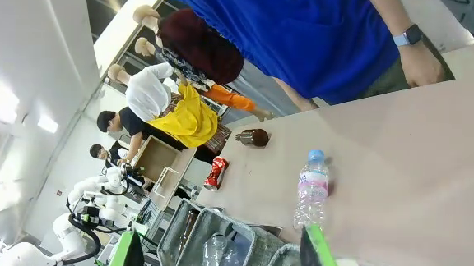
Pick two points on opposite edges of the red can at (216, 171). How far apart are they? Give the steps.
True size ≈ 12.3 cm
Endpoints: (210, 189), (222, 158)
Size in pixels = sqrt((222 - 210)^2 + (189 - 158)^2) = 33 px
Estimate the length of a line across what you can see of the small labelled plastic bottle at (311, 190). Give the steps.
True size ≈ 5.2 cm
Endpoints: (298, 189), (327, 193)
Size in pixels = sqrt((327 - 298)^2 + (193 - 189)^2) = 29 px
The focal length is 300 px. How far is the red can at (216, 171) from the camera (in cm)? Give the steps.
Distance = focal length * true size / size in pixels = 300 * 12.3 / 33 = 111.8 cm
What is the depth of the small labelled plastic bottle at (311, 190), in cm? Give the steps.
Distance = focal length * true size / size in pixels = 300 * 5.2 / 29 = 53.8 cm
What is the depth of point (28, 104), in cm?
305.3
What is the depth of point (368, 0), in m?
0.470
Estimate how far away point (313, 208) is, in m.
0.481
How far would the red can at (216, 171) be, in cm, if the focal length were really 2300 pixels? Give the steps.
Distance = focal length * true size / size in pixels = 2300 * 12.3 / 33 = 857.3 cm
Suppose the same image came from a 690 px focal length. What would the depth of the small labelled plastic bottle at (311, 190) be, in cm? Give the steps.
Distance = focal length * true size / size in pixels = 690 * 5.2 / 29 = 123.7 cm
